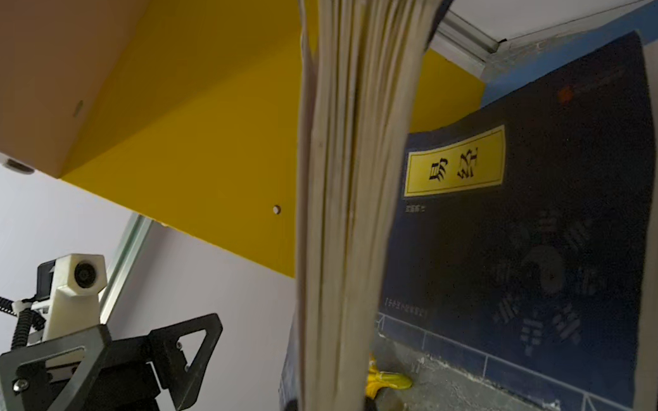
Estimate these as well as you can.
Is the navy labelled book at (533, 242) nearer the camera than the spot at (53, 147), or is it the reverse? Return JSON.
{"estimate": "navy labelled book at (533, 242)"}
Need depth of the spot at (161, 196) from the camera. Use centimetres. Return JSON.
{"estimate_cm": 27.0}
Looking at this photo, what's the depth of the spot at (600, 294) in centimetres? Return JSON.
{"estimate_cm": 15.3}
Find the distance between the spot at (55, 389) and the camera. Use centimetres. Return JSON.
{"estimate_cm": 28.1}
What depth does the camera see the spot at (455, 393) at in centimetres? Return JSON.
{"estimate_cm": 46.7}
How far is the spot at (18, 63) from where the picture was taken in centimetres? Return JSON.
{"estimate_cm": 14.8}
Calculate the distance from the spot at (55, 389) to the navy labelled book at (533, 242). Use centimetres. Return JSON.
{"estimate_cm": 29.7}
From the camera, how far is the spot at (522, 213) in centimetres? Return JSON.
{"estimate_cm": 19.7}
